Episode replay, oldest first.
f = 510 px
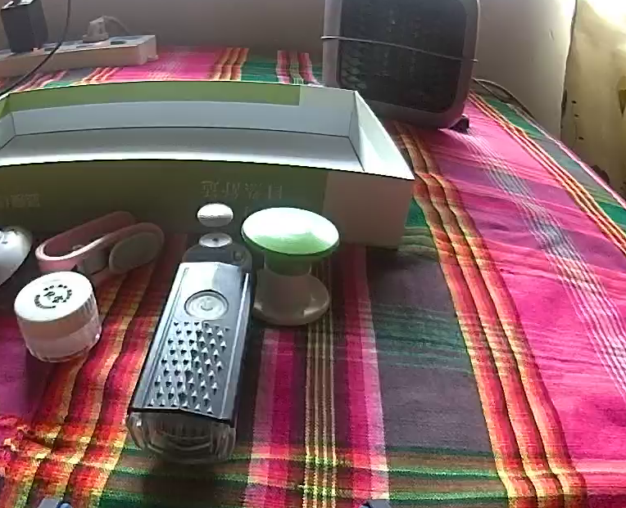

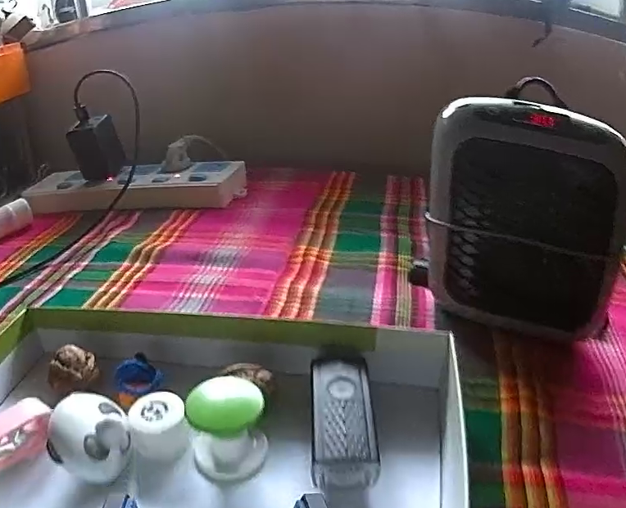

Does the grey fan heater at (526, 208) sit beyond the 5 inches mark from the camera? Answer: Yes.
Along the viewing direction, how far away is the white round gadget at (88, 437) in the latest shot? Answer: About 7.3 inches.
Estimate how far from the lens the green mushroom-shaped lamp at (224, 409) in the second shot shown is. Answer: About 7.6 inches.
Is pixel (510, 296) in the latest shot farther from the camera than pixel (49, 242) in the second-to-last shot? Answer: Yes.
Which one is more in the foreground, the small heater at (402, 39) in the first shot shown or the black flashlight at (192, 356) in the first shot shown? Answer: The black flashlight.
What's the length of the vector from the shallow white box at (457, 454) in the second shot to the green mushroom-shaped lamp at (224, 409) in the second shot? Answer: About 3.7 inches.
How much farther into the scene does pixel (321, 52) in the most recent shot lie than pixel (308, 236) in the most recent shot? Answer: About 6.2 inches.
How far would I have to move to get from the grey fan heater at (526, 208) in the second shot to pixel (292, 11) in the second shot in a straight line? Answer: About 16.6 inches.
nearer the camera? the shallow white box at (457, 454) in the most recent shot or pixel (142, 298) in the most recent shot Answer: The shallow white box at (457, 454) in the most recent shot.
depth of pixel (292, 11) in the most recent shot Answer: About 21.9 inches.
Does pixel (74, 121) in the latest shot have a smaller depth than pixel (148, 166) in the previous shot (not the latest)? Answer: No.
